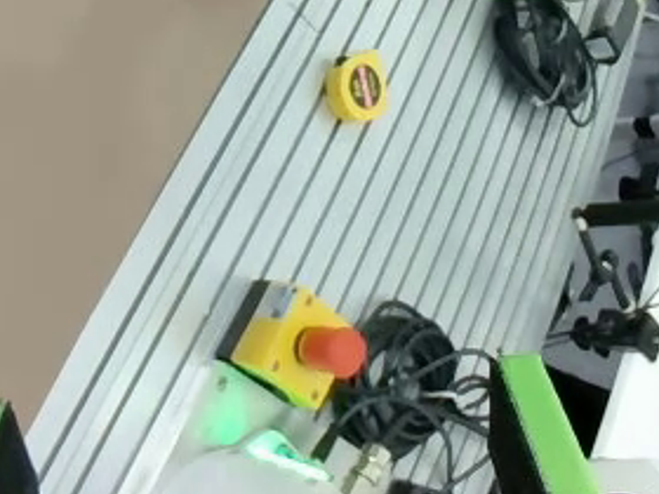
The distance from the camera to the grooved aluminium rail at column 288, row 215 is 71.7 cm.
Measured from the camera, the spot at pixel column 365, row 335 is 76.8 cm away.
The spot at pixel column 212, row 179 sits 66.1 cm from the camera.
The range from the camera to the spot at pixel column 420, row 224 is 83.4 cm.
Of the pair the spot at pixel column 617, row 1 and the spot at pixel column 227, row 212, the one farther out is the spot at pixel column 617, row 1.
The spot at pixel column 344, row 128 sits 75.7 cm from the camera.
